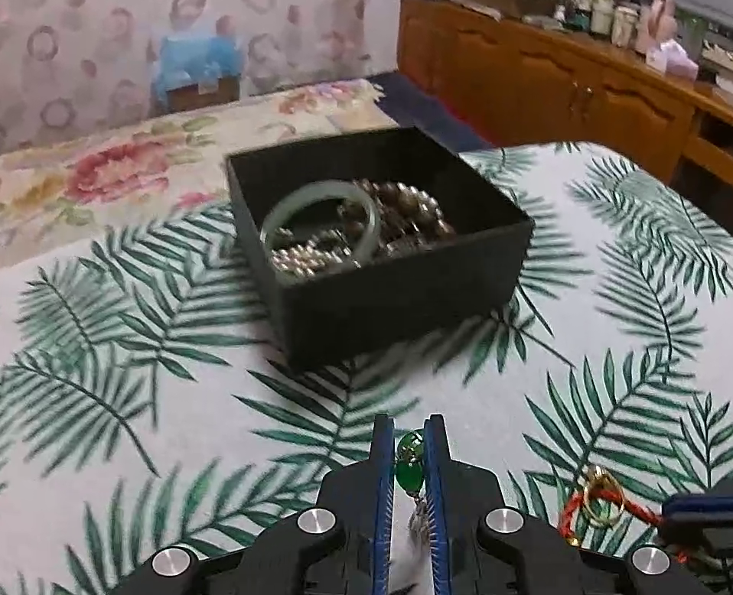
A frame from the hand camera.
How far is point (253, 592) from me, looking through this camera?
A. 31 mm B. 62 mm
B. 62 mm
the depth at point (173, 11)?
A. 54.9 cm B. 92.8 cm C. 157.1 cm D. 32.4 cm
C. 157.1 cm
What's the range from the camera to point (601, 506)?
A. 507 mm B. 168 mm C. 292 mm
B. 168 mm
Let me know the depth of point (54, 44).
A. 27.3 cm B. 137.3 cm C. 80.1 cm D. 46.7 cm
B. 137.3 cm
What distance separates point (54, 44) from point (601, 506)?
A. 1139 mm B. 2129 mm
B. 2129 mm
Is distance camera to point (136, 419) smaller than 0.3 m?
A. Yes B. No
A. Yes
